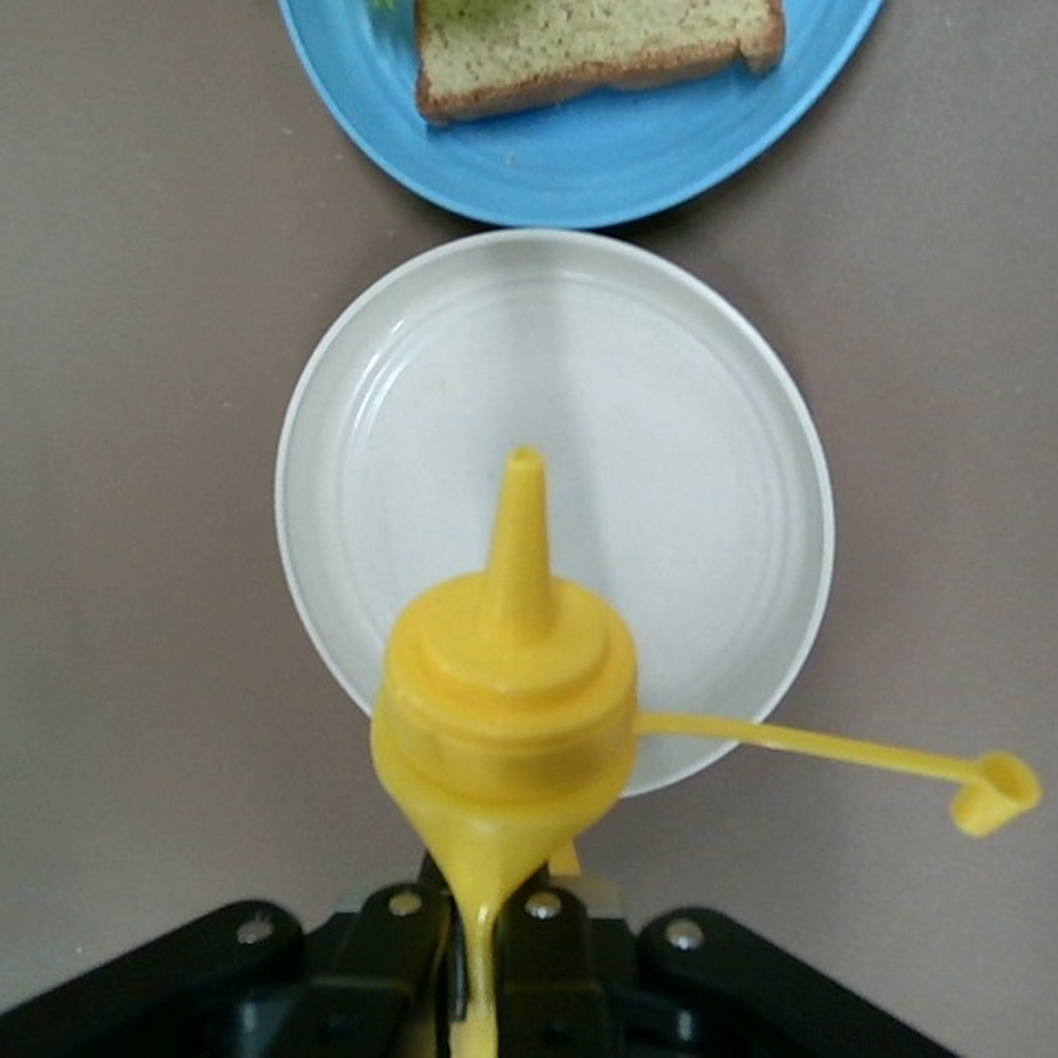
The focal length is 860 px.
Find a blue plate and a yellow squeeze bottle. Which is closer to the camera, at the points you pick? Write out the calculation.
Blue plate: at (602, 159), depth ≈ 27.7 cm
Yellow squeeze bottle: at (503, 710), depth ≈ 12.4 cm
Comparison: 12.4 < 27.7
Closer to the camera: yellow squeeze bottle
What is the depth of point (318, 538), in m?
0.327
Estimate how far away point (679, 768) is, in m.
0.293
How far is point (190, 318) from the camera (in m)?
0.344
